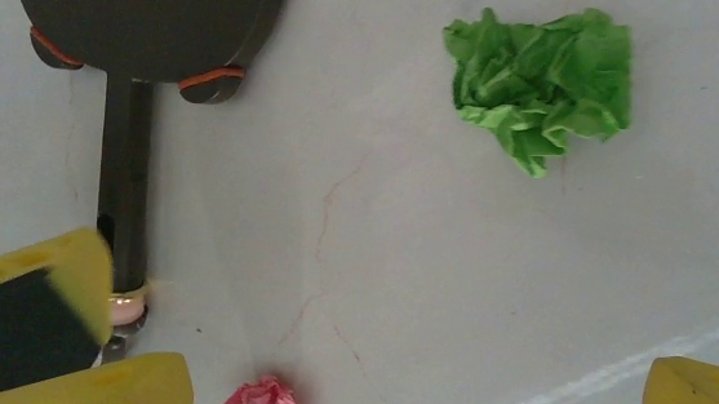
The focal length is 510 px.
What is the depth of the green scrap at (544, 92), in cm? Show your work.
Real span ≈ 5.7 cm
Edges: (453, 92), (629, 92)
Span in the image = 629 - 453 = 176 px
Depth = focal length * real span / span in the image = 510 * 5.7 / 176 = 16.5 cm
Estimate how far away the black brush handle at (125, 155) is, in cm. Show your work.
Real span ≈ 10.7 cm
Edges: (120, 292), (128, 78)
Span in the image = sqrt((128 - 120)^2 + (292 - 78)^2) = 214 px
Depth = focal length * real span / span in the image = 510 * 10.7 / 214 = 25.5 cm
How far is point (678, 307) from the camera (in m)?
0.185
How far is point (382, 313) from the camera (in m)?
0.229
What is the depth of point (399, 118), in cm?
21.0
